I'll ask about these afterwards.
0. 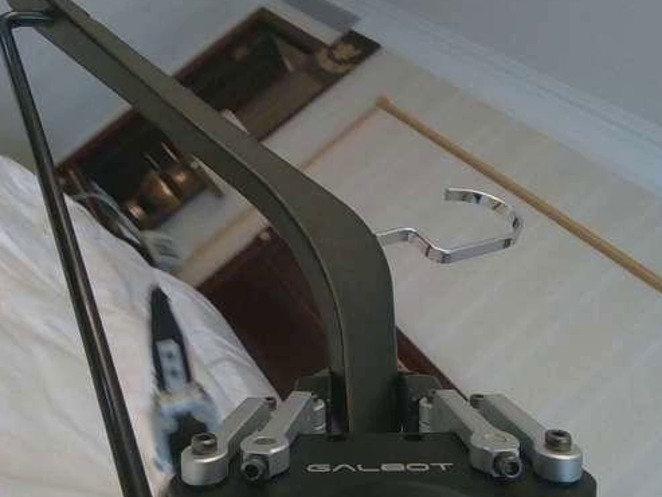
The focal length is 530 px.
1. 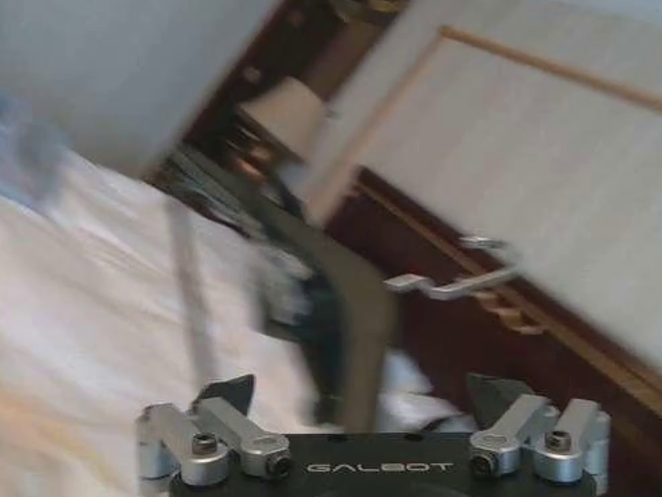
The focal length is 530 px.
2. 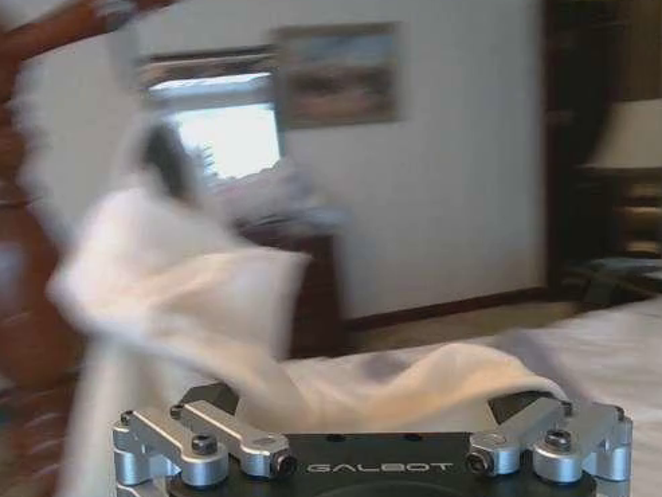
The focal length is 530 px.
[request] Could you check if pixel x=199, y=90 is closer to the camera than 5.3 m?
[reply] yep
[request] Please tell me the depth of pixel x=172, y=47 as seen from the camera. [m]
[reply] approx. 3.02 m
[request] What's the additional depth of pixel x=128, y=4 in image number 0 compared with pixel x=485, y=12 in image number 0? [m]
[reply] approx. 0.70 m
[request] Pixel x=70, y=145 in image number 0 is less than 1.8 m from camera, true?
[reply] nope
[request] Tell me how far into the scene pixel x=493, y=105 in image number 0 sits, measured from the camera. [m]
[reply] approx. 2.50 m
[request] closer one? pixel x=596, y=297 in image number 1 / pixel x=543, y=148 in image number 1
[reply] pixel x=596, y=297 in image number 1
